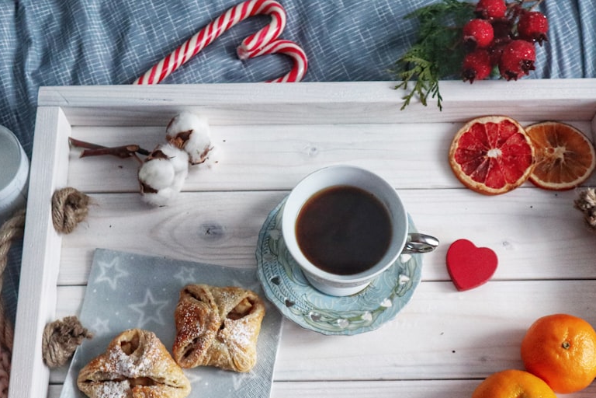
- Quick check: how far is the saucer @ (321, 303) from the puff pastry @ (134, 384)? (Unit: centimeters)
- 16.7 centimeters
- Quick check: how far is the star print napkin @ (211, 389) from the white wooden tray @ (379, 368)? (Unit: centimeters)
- 14.2 centimeters
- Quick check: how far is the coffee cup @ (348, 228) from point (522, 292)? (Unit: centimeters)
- 17.1 centimeters
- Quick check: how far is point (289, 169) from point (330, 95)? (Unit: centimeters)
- 7.4 centimeters
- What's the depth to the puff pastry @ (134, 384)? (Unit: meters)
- 0.891 meters
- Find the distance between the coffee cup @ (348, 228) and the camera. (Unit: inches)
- 34.7 inches
